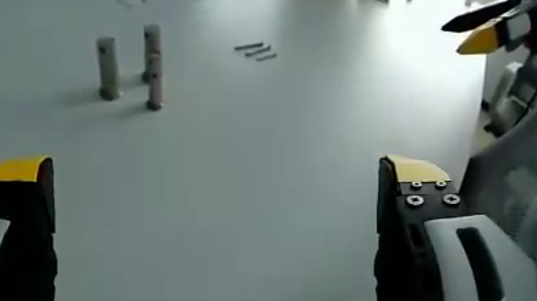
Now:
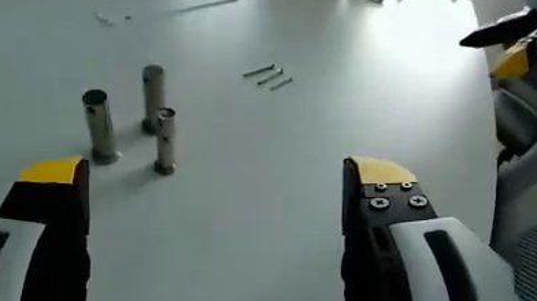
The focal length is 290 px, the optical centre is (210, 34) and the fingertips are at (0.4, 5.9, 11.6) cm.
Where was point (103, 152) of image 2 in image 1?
[109, 92]
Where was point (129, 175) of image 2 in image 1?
[125, 108]
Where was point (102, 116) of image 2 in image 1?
[109, 57]
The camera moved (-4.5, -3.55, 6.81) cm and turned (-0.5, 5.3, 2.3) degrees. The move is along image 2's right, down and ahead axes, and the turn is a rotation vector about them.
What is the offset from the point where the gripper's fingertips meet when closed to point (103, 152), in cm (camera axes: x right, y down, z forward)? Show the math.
Same point in image 1: (109, 92)
Lens distortion: too large to triangulate
Depth ~ 21.1 cm
Right of the camera ~ -8.8 cm
Down from the camera ~ 9.7 cm
Offset = (right, down, depth) - fingertips = (-8.8, 9.7, 21.1) - (0.4, 5.9, 11.6) = (-9.2, 3.8, 9.5) cm
Between the fingers? no
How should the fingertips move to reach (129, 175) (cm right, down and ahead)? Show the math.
Same point in image 1: (125, 108)
Lens distortion: too large to triangulate
Depth ~ 20.8 cm
Right of the camera ~ -6.6 cm
Down from the camera ~ 11.5 cm
Offset = (right, down, depth) - fingertips = (-6.6, 11.5, 20.8) - (0.4, 5.9, 11.6) = (-7.0, 5.6, 9.2) cm
Between the fingers? no
